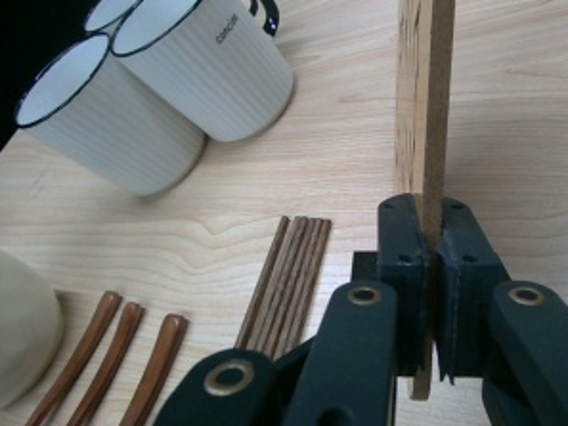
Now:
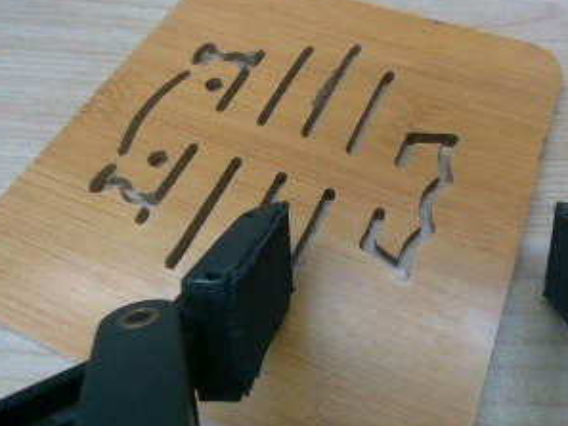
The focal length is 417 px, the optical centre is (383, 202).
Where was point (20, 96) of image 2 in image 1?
[357, 160]
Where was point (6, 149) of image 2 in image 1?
[358, 189]
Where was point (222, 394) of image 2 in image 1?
on the gripper
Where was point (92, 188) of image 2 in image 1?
hidden
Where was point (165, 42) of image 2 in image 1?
hidden
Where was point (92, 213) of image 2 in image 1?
hidden
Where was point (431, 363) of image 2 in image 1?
out of view
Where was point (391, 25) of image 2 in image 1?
out of view
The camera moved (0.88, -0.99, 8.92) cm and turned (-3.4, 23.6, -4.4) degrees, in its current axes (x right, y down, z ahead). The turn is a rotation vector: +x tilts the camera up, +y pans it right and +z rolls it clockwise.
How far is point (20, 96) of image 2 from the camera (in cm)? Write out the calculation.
Same point in image 1: (357, 160)
Lens distortion: small
Corrected for the turn = (357, 160) rotated by (3.4, -23.6, 4.4) degrees = (173, 118)
Parallax in x = 173 - 20 = 153 px
Pixels from centre = 173 - 383 = -210 px
Depth = (focal length · move right - pixels from centre · move ahead) / parallax = (417 · 0.88 - (-210) · 8.92) / 153 = (366.96 - (-1873.2)) / 153 = 2240.16 / 153 = 14.6 cm
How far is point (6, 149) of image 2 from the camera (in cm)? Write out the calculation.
Same point in image 1: (358, 189)
Lens distortion: small
Corrected for the turn = (358, 189) rotated by (3.4, -23.6, 4.4) degrees = (172, 151)
Parallax in x = 172 - 6 = 166 px
Pixels from centre = 172 - 383 = -211 px
Depth = (focal length · move right - pixels from centre · move ahead) / parallax = (417 · 0.88 - (-211) · 8.92) / 166 = (366.96 - (-1882.12)) / 166 = 2249.08 / 166 = 13.5 cm
